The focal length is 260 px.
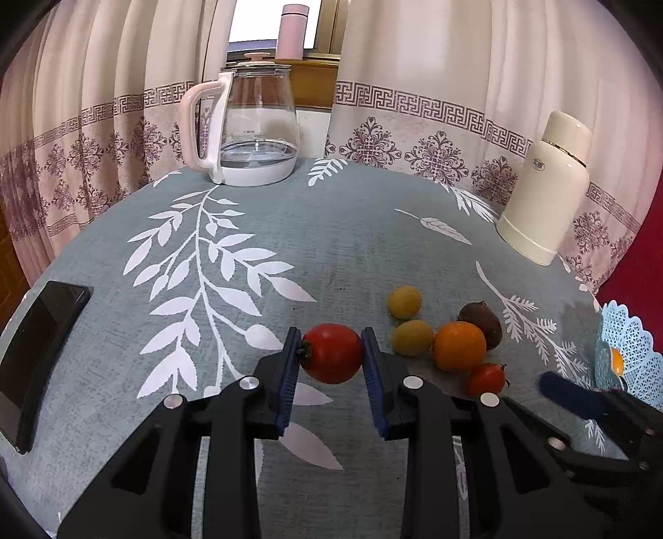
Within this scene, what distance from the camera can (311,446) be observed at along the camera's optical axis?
11.2 cm

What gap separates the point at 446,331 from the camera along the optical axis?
0.150m

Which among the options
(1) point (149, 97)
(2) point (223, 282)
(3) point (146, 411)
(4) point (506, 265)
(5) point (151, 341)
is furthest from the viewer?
(1) point (149, 97)

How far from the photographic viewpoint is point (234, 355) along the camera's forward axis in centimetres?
14.9

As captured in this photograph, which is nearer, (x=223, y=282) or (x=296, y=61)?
(x=223, y=282)

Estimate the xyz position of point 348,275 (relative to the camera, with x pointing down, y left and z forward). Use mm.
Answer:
(4, -17, 222)

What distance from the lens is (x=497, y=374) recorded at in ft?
0.430

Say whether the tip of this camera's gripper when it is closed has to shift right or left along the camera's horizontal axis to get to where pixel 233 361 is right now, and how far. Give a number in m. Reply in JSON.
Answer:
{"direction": "left", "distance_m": 0.060}

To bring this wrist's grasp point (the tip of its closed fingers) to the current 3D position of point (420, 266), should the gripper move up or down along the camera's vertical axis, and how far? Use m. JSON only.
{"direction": "up", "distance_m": 0.040}

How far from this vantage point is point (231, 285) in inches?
7.67

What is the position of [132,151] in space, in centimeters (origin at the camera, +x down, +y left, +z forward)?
(-31.7, 52.0, 47.0)

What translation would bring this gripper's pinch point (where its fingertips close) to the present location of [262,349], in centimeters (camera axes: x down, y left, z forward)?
(1.6, 4.2, 2.6)

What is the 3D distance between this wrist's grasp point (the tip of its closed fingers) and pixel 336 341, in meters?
0.025

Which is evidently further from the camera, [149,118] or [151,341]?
[149,118]

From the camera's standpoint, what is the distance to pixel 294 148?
0.379 meters

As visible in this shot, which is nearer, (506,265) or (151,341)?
(151,341)

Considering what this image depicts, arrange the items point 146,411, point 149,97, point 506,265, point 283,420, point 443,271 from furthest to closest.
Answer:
1. point 149,97
2. point 506,265
3. point 443,271
4. point 146,411
5. point 283,420

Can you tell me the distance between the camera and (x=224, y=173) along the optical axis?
0.339 meters

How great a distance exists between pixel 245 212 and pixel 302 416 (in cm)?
23.1

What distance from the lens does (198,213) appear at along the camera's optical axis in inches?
10.55

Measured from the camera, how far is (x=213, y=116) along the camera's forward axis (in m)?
0.285

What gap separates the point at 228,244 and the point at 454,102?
1.677 ft

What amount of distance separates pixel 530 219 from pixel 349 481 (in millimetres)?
404

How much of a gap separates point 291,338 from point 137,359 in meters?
0.116

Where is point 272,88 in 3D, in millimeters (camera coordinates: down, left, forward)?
(-264, 82, 292)

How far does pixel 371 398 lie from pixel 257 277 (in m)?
0.147

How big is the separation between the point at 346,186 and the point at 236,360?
30.6 centimetres
